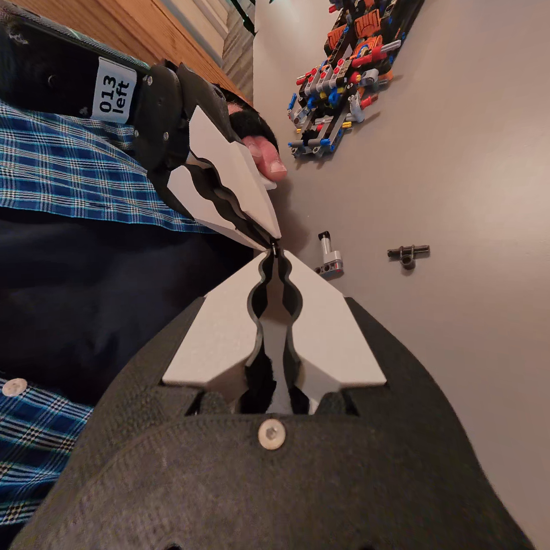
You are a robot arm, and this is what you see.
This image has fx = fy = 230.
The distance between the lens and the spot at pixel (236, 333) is 8cm.
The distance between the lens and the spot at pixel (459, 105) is 16cm.
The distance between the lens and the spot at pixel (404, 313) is 14cm.
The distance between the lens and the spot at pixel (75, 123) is 24cm.
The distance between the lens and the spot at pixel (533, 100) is 13cm.
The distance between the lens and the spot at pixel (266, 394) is 19cm.
